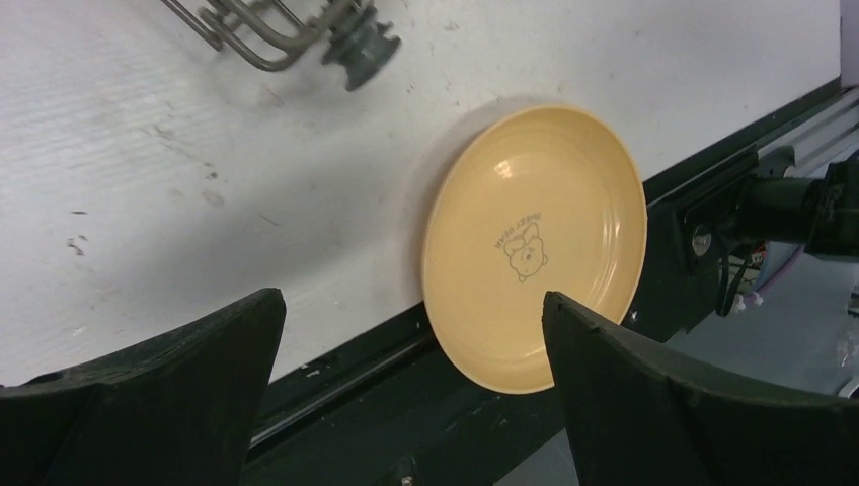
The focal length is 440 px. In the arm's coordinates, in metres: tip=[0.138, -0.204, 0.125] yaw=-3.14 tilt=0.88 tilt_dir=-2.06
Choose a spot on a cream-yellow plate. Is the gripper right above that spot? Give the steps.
Cream-yellow plate: at (538, 227)
Spot straight below the gripper: (318, 251)
Offset right in the image ≈ 0.159 m
Offset up in the image ≈ 0.009 m
Image right, in the arm's axes = (cos(yaw), sin(yaw)) = (cos(-3.14), sin(-3.14)) = (-1.000, -0.002)
Image up, in the arm's axes = (-sin(yaw), cos(yaw)) = (0.002, -1.000)
Move = offset right × image right + offset up × image up = 0.159 × (-1.000, -0.002) + 0.009 × (0.002, -1.000) = (-0.159, -0.009) m
Target = tip + move = (0.138, -0.204) + (-0.159, -0.009) = (-0.021, -0.213) m
Distance to move = √((-0.159)² + (-0.009)²) = 0.159 m
Lined up (within 0.02 m)? 0.159 ≥ 0.02, so no
